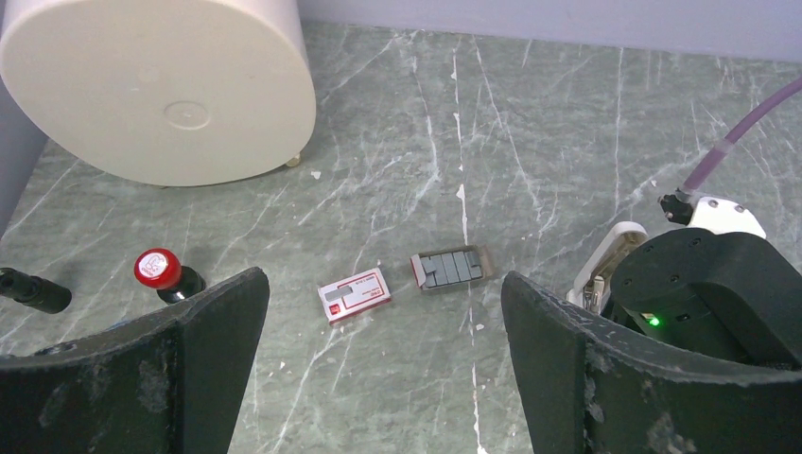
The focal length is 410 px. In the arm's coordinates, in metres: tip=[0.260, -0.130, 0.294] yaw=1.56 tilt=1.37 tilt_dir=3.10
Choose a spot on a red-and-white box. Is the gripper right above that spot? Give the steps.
Red-and-white box: at (356, 294)
Where the gripper would land: (361, 379)
Gap right in the image: about -0.010 m
Gap up in the image: about 0.081 m
Image right, in the arm's axes = (cos(yaw), sin(yaw)) = (cos(1.56), sin(1.56)) = (0.011, 1.000)
Image up, in the arm's axes = (-sin(yaw), cos(yaw)) = (-1.000, 0.011)
Move = gap right * image right + gap up * image up = -0.010 * (0.011, 1.000) + 0.081 * (-1.000, 0.011) = (-0.081, -0.009) m
Target = tip + move = (0.260, -0.130) + (-0.081, -0.009) = (0.179, -0.139) m
Distance to move = sqrt((-0.081)^2 + (-0.009)^2) = 0.081 m
Lined up (within 0.02 m)? 0.081 >= 0.02, so no
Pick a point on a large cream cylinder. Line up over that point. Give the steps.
Large cream cylinder: at (162, 85)
Where the gripper would land: (361, 379)
Gap right in the image: about -0.173 m
Gap up in the image: about 0.196 m
Image right, in the arm's axes = (cos(yaw), sin(yaw)) = (cos(1.56), sin(1.56)) = (0.011, 1.000)
Image up, in the arm's axes = (-sin(yaw), cos(yaw)) = (-1.000, 0.011)
Move = gap right * image right + gap up * image up = -0.173 * (0.011, 1.000) + 0.196 * (-1.000, 0.011) = (-0.198, -0.171) m
Target = tip + move = (0.260, -0.130) + (-0.198, -0.171) = (0.062, -0.301) m
Distance to move = sqrt((-0.198)^2 + (-0.171)^2) = 0.262 m
Lined up before moving (within 0.02 m)? 0.262 >= 0.02, so no
